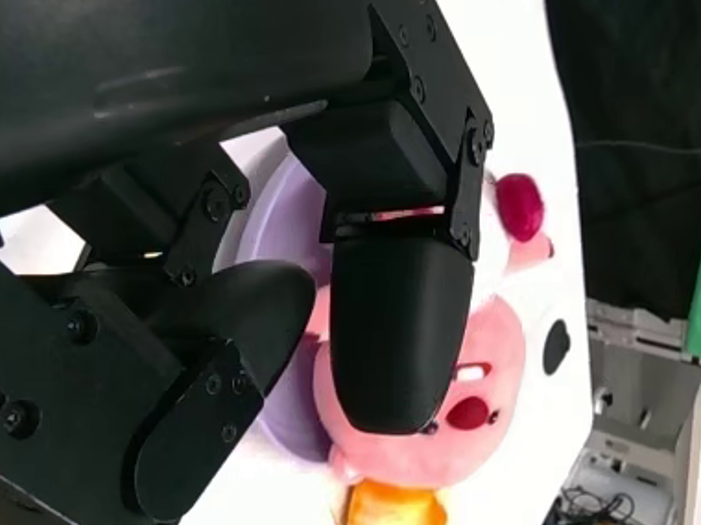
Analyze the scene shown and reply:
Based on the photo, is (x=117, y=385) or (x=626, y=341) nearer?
(x=117, y=385)

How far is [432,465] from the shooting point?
1.263ft

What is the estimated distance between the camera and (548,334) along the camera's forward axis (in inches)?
28.18

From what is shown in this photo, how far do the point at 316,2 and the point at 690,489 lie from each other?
1.366 metres

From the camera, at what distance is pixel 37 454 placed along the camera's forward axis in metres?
0.084

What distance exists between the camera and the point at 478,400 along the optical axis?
37.7cm

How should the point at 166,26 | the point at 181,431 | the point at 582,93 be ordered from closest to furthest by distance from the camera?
the point at 166,26 → the point at 181,431 → the point at 582,93

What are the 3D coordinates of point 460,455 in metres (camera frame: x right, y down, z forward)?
(0.059, 0.103, 0.387)

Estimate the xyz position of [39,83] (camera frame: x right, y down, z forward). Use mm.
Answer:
(-27, -15, 64)

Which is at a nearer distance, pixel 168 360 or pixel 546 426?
pixel 168 360

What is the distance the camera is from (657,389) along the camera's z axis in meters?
3.672

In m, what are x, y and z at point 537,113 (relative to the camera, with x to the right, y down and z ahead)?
(0.157, -0.125, 0.606)

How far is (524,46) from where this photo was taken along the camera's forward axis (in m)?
0.566

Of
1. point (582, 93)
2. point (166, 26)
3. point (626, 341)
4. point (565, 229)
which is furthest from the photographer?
point (626, 341)

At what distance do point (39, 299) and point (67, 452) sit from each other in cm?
1.8

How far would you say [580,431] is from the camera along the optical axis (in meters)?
0.859

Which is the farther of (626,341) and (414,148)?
(626,341)

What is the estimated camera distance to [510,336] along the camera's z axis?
391 mm

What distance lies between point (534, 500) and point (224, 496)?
0.491 metres

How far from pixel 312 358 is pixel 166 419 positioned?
0.306 m

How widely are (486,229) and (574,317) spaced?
1.508 feet

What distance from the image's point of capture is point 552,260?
69.1 centimetres

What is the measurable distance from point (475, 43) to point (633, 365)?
10.339 ft
